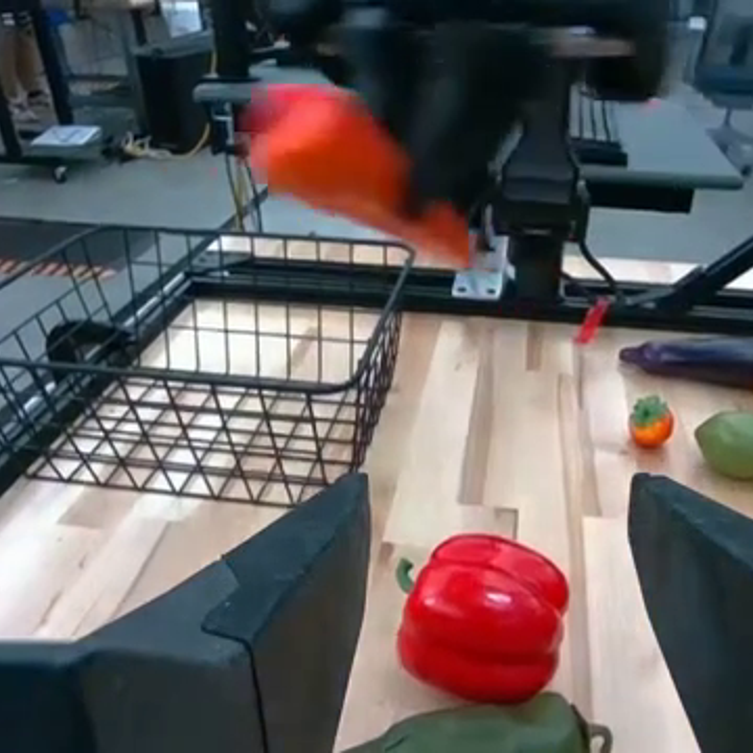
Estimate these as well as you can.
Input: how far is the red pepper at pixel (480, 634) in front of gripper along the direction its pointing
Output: It's 0.16 m.
